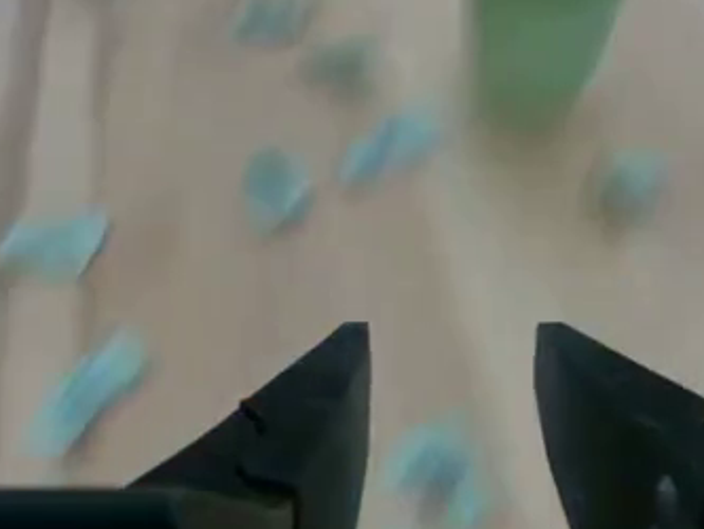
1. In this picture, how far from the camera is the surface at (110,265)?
38.7cm.
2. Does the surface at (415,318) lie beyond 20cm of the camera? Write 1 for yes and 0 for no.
1
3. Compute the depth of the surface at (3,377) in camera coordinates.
35.5cm.
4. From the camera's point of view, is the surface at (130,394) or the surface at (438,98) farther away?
The surface at (438,98).
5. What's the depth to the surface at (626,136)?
41.3cm.
